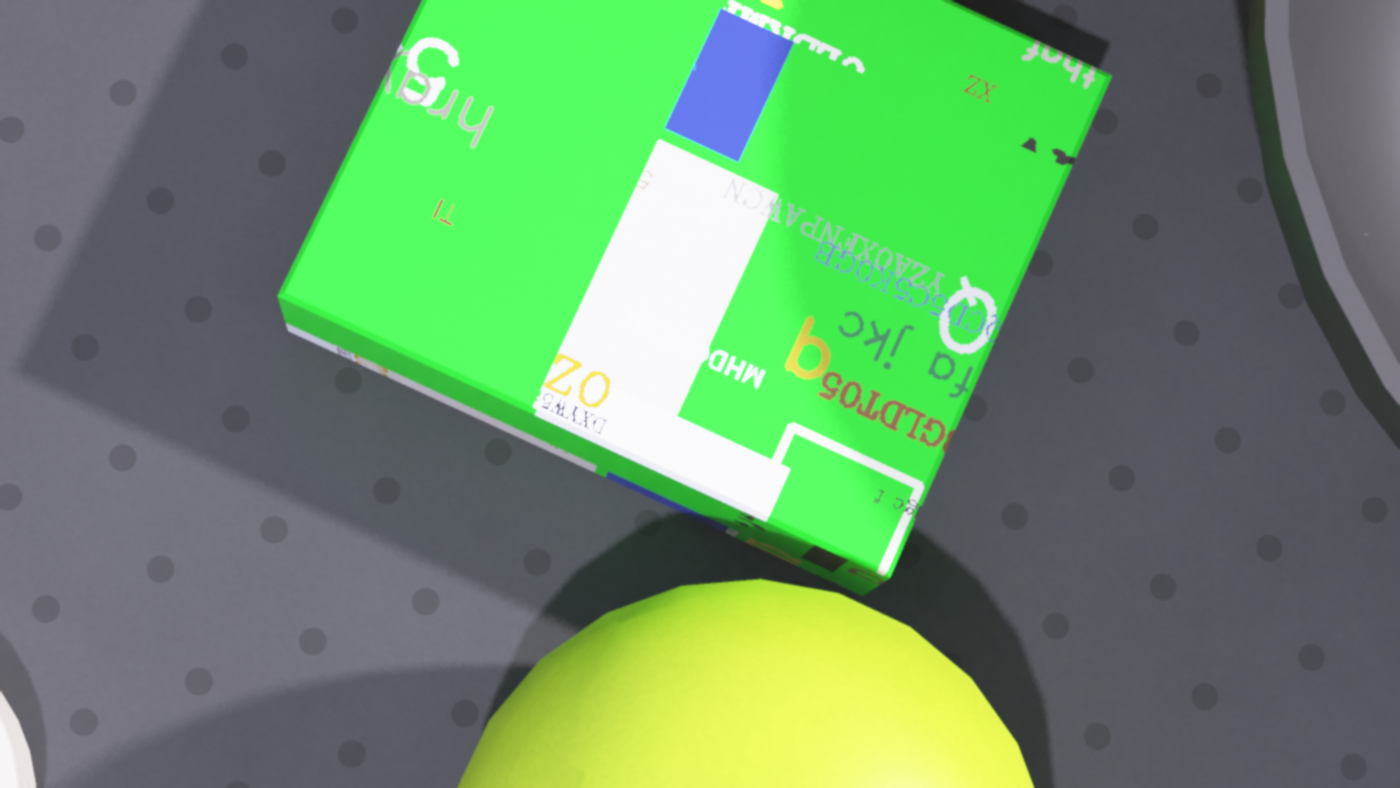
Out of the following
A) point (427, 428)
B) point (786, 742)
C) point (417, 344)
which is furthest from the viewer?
point (427, 428)

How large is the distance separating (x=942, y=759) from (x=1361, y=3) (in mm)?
140

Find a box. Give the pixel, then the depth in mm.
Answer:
[703,243], 427 mm

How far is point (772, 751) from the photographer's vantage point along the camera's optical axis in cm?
37.5

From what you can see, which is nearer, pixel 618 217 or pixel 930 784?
pixel 930 784

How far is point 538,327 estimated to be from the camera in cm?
42.3

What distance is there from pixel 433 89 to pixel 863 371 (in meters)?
0.071

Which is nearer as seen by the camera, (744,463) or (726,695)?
(726,695)

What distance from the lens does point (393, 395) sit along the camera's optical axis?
45.0 centimetres

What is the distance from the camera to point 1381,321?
437 mm

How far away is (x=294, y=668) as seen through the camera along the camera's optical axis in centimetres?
44.3

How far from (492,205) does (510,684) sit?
7.0 cm

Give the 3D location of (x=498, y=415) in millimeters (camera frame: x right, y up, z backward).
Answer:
(-28, -3, -438)

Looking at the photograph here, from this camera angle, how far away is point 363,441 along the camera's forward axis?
1.471ft

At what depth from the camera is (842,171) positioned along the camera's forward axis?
16.92 inches

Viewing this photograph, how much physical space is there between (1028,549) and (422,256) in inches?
3.95

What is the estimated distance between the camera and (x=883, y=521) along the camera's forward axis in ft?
1.387

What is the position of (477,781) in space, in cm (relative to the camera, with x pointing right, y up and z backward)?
(-2.8, -4.9, -39.3)
